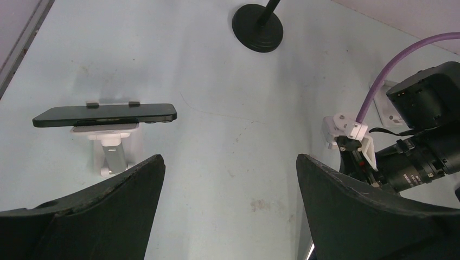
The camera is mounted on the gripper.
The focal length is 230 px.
gripper-closest of the dark phone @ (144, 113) and the white stand @ (115, 160): the dark phone
